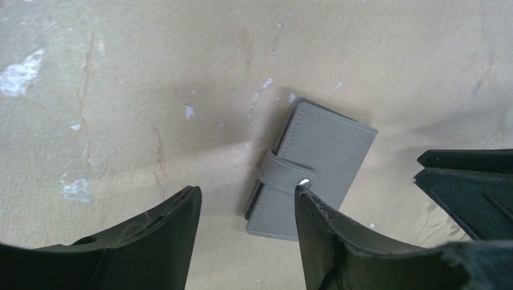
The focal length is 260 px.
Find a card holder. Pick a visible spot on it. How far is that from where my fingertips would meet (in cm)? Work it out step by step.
Where the fingertips would meet: at (246, 191), depth ≈ 14.8 cm
Card holder: at (314, 160), depth ≈ 18.5 cm
Forward = object depth - fingertip depth = 18.5 - 14.8 = 3.7 cm
Right of the fingertips ≈ 4.6 cm
Down from the fingertips ≈ -1.6 cm
Total distance = √(forward² + right² + down²) = √(3.7² + 4.6² + (-1.6)²) = 6.1 cm
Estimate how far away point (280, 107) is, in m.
0.183
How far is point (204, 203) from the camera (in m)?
0.192
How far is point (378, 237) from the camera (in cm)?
7.7
